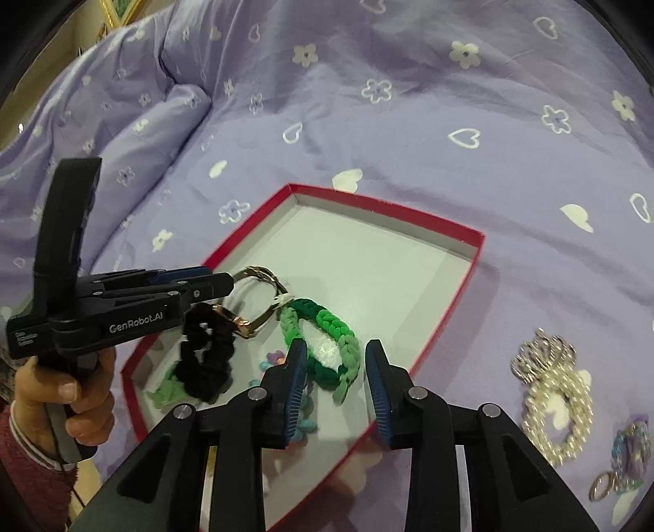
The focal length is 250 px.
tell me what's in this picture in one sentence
a hand holds a black gripper device near a shallow white box with a red rim that has bracelets and hair ties in it, while more beaded jewellery lies on a purple cloth printed with hearts and flowers and two black gripper jaws reach in from the bottom.
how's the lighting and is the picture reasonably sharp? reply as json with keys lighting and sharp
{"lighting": "soft indoor light, a bit dim", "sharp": true}
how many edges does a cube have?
a cube has 12 edges.
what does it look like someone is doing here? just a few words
sorting bracelets and hair ties
The black scrunchie at <208, 360> vs the spot at <528, 310>: how much deeper into the scene is the first in centimeters? Round it.
4 centimeters
